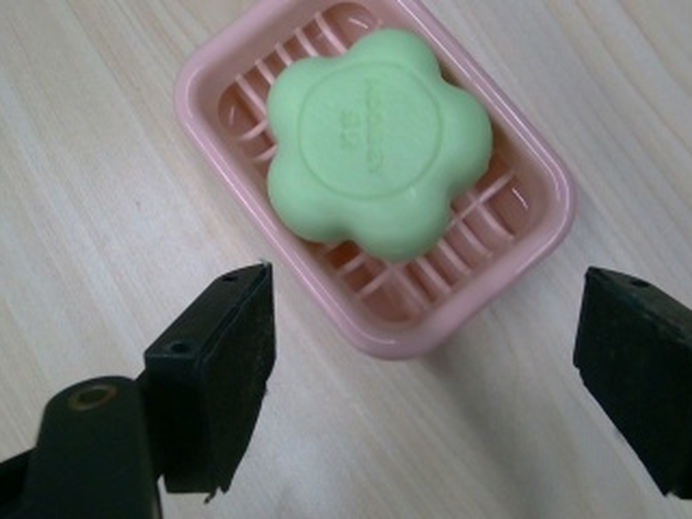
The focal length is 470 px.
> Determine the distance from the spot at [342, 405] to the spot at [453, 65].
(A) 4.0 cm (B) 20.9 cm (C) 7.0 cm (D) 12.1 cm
D
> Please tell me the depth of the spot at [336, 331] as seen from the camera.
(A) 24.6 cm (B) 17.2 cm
B
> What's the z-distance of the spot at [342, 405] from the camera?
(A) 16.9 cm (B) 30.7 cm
A
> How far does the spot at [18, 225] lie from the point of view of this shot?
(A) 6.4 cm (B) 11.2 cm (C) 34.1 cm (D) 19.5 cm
D
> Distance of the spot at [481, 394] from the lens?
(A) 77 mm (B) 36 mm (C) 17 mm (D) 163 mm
D
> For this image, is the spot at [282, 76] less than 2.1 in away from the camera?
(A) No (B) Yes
A
